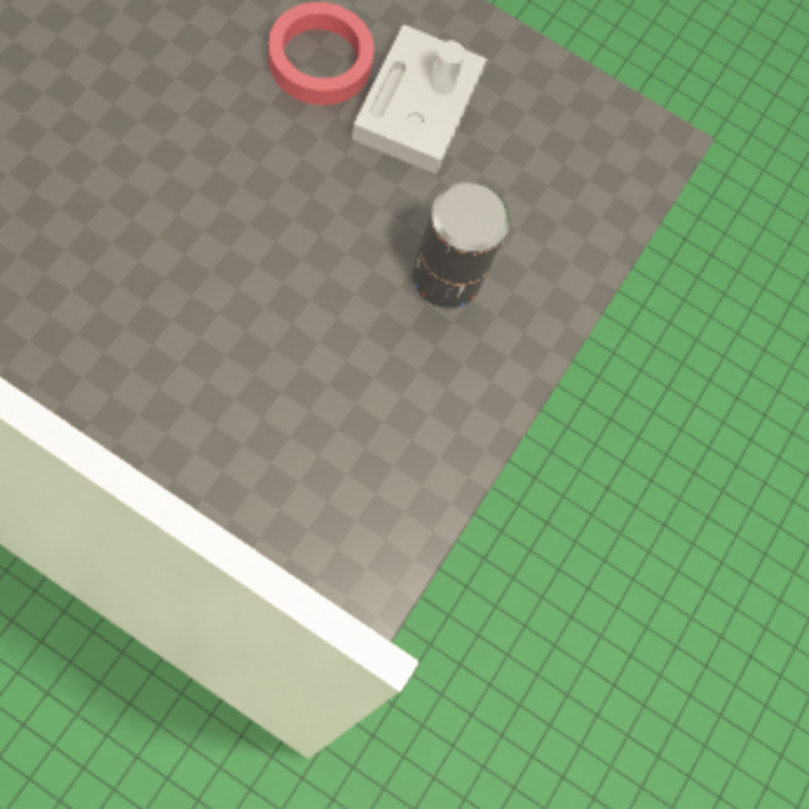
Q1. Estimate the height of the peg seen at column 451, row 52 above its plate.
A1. 4.9 centimetres

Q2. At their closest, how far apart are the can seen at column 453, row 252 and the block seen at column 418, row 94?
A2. 7.8 centimetres

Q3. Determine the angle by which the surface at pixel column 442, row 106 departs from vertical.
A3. 89°

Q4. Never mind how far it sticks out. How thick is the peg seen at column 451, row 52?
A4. 2.5 centimetres

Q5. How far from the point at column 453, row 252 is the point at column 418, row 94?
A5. 22.8 centimetres

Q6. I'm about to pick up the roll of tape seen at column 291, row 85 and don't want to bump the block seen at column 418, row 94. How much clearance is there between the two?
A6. 1.2 centimetres

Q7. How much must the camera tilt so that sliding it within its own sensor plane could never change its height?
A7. 21°

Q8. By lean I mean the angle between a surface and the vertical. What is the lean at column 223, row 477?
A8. 90°

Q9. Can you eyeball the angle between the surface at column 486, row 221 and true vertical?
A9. 90°

